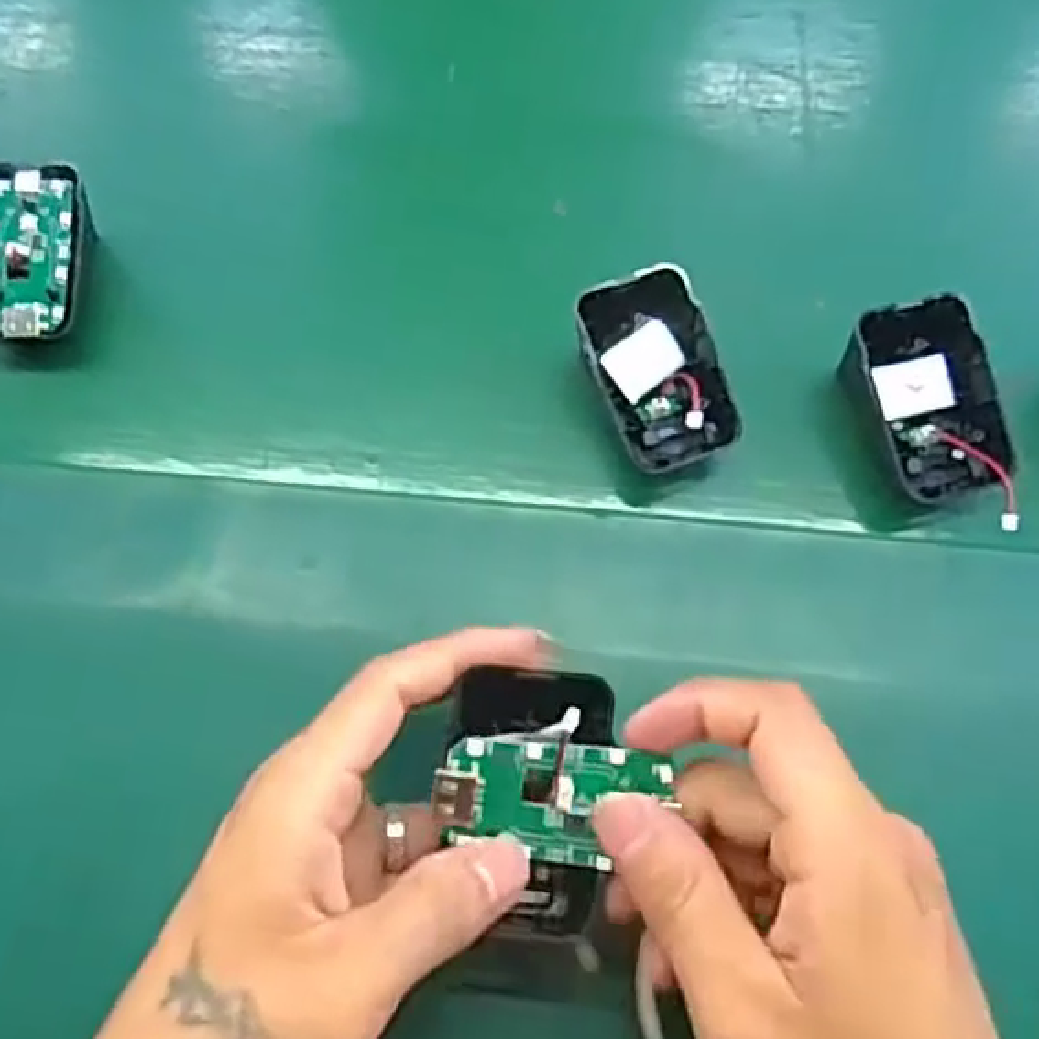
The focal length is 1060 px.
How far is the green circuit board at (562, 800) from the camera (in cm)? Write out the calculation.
Edge pixels: (444, 759), (675, 803)
Physical span ≈ 6.2 cm
Span in pixels = sqrt((675 - 444)^2 + (803 - 759)^2) = 235 px
Depth = focal length * physical span / span in pixels = 1060 * 6.2 / 235 = 28.0 cm
